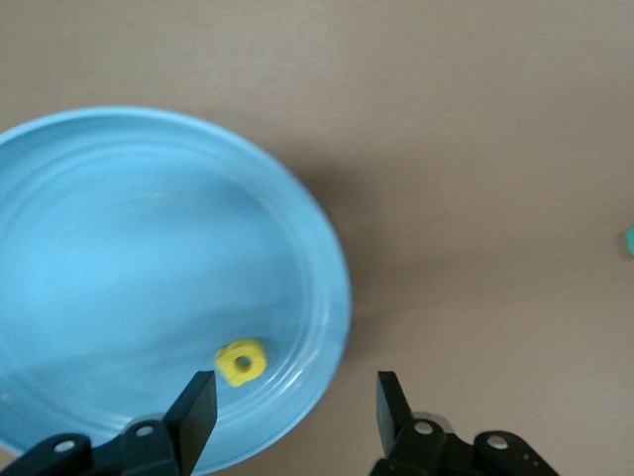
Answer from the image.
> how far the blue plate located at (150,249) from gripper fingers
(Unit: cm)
10.0cm away.
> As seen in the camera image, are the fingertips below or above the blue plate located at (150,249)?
In the camera image, the fingertips are below the blue plate located at (150,249).
